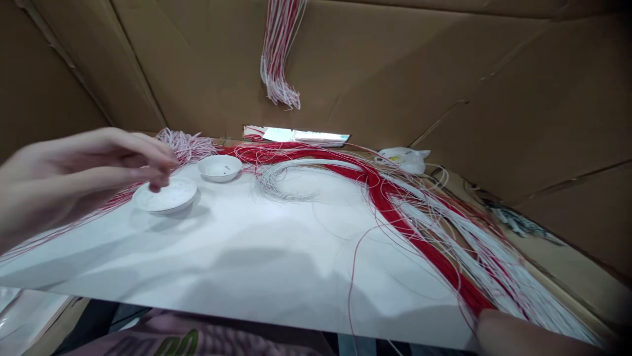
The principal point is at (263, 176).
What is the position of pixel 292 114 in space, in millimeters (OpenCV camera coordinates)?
(96, -277, 523)

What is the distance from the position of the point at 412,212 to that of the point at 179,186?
0.56m

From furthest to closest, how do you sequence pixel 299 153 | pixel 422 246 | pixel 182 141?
pixel 299 153 → pixel 182 141 → pixel 422 246

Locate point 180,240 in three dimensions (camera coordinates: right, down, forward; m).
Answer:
(-0.154, 0.155, 0.291)

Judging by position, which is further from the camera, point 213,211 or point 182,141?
point 182,141

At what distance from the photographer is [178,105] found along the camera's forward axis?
52.0 centimetres

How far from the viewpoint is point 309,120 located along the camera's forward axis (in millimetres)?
536

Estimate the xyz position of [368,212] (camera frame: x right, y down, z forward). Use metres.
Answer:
(0.254, 0.113, 0.377)

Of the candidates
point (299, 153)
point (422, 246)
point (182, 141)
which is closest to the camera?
point (422, 246)

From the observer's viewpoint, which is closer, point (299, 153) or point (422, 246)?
point (422, 246)

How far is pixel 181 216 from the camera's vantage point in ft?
1.09

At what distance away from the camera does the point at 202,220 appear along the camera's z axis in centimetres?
32.7

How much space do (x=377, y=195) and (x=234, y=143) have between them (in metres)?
0.52

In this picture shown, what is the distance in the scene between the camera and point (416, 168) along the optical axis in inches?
19.68

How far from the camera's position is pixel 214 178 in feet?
1.41

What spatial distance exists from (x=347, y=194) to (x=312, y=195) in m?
0.10

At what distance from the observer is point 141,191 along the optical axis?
332 millimetres

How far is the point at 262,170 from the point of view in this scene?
46.2 centimetres

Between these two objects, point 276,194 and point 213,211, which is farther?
point 276,194

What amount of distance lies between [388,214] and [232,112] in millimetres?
598

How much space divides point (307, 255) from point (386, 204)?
0.28 m

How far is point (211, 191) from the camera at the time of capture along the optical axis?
40.0 cm

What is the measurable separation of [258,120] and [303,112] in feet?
0.50
